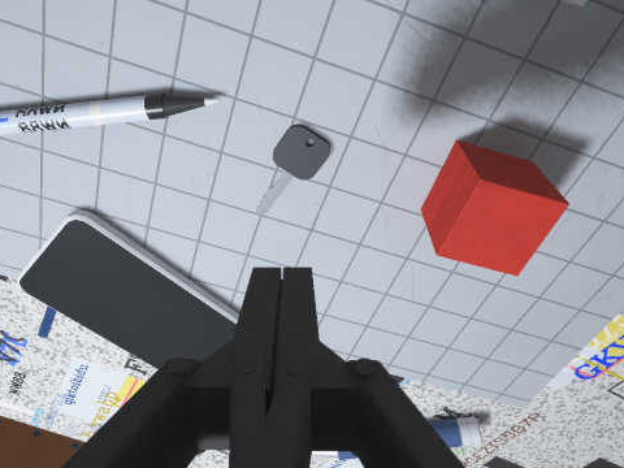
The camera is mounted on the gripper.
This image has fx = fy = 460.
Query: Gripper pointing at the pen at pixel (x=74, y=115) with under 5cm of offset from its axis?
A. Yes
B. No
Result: B.
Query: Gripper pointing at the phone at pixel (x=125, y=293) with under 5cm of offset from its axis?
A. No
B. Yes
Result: A.
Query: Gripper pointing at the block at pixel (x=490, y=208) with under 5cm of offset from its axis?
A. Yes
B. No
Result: B.
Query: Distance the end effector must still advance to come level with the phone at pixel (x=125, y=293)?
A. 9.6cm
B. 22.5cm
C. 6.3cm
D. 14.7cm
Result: A.
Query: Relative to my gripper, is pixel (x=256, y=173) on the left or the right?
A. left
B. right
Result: A.
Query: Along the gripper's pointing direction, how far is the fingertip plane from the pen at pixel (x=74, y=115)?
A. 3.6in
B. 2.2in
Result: A.
